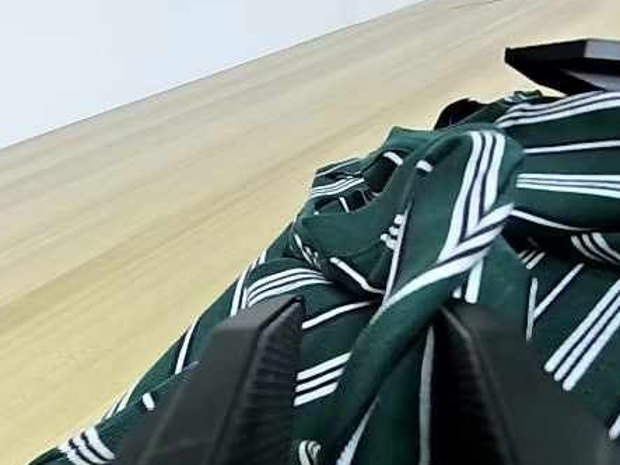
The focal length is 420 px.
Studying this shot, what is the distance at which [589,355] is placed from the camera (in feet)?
0.383

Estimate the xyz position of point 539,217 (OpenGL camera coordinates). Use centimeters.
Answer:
(8.2, 0.5, -14.4)

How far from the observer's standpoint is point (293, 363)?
0.268 feet

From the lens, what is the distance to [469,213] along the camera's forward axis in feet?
0.312

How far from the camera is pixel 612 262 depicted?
0.449 ft

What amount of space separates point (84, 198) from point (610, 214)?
387 millimetres

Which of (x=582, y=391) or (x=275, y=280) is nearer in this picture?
(x=582, y=391)

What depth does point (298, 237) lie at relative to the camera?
0.172 meters

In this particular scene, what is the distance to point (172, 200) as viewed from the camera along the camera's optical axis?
334 millimetres

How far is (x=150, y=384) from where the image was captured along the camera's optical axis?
5.95 inches

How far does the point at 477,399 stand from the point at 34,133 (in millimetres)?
745

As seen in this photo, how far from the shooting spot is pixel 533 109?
6.31 inches

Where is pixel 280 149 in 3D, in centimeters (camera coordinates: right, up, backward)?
(-2.5, 7.3, -38.7)

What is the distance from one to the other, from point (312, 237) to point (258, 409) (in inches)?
4.05

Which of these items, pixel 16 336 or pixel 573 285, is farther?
pixel 16 336

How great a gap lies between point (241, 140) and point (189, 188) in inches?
4.02

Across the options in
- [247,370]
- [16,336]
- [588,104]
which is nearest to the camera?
[247,370]

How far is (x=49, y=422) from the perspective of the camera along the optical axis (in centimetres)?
16.1

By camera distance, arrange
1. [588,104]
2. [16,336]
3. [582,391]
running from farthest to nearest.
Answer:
[16,336] → [588,104] → [582,391]

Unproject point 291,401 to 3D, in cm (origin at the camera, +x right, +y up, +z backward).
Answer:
(-0.3, -3.3, -8.0)

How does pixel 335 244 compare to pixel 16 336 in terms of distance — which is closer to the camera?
pixel 335 244

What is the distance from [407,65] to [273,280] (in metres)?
0.461

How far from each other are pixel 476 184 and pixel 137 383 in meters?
0.136
